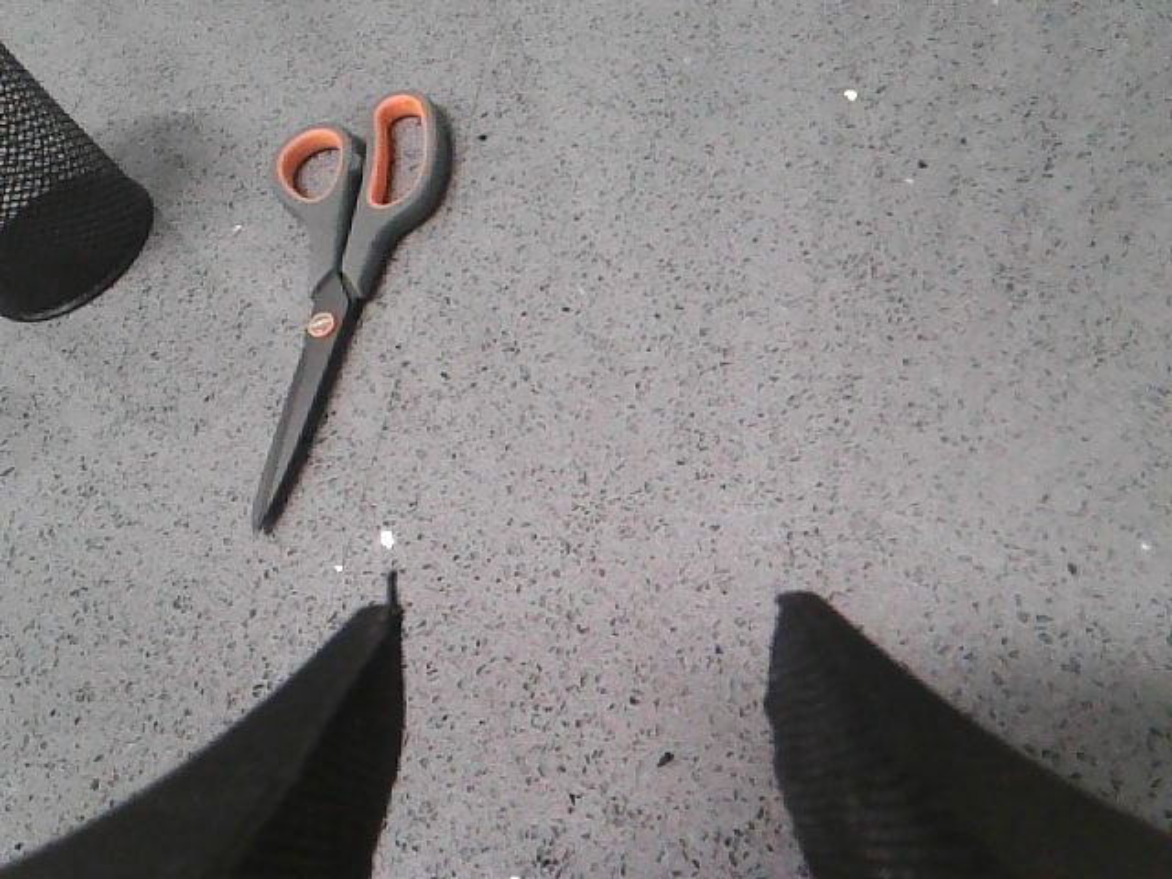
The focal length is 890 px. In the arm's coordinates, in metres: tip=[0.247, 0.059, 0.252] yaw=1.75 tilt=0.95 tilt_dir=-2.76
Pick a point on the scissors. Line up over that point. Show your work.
Scissors: pixel (356, 224)
Spot straight below the gripper: (747, 817)
Offset right in the image: about -0.124 m
Offset up in the image: about 0.222 m
Image right, in the arm's axes = (cos(yaw), sin(yaw)) = (cos(1.75), sin(1.75)) = (-0.178, 0.984)
Image up, in the arm's axes = (-sin(yaw), cos(yaw)) = (-0.984, -0.178)
Move = offset right * image right + offset up * image up = -0.124 * (-0.178, 0.984) + 0.222 * (-0.984, -0.178) = (-0.196, -0.162) m
Goal = tip + move = (0.247, 0.059) + (-0.196, -0.162) = (0.051, -0.103) m
Distance to move = sqrt((-0.196)^2 + (-0.162)^2) = 0.254 m
Lined up before moving (within 0.02 m)? 0.254 >= 0.02, so no
